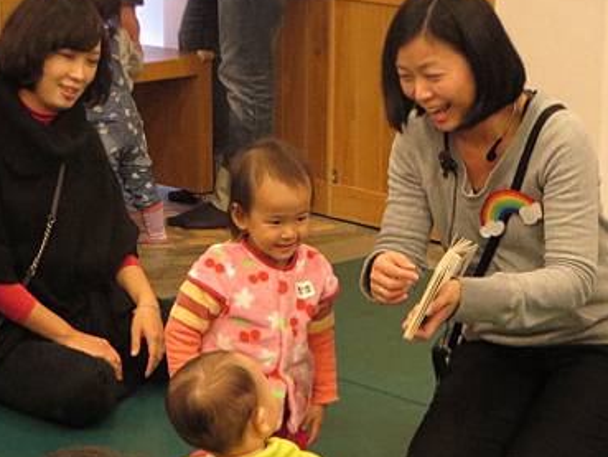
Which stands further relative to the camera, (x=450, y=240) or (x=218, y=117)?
(x=218, y=117)

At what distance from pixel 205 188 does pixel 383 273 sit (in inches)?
116

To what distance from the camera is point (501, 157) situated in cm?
325

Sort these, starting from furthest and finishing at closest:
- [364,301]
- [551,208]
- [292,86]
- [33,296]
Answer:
[292,86] → [364,301] → [33,296] → [551,208]

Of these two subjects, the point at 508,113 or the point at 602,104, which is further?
the point at 602,104

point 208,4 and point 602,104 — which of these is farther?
point 208,4

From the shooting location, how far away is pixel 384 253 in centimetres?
321

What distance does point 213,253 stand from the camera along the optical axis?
3.21m

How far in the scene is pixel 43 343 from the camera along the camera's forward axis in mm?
3794

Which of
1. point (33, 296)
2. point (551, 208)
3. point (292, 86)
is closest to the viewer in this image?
point (551, 208)

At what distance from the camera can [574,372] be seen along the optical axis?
334 centimetres

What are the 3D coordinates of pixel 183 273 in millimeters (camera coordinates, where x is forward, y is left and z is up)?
(5042, 339, -125)

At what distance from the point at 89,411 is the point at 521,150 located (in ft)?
3.55

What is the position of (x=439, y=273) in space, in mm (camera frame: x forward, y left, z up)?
(3106, -236, -78)

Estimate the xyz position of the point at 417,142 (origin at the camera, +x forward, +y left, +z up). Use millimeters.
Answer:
(3355, -214, 161)

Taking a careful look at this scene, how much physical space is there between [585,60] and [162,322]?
1585 millimetres

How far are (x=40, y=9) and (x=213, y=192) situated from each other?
2.38m

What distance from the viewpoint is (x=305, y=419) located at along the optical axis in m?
3.27

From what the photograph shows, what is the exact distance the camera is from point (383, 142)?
5.49m

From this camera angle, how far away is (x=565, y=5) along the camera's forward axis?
4869 mm

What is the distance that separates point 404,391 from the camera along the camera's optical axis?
156 inches

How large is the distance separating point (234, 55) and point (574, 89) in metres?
1.11

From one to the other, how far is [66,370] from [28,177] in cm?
43
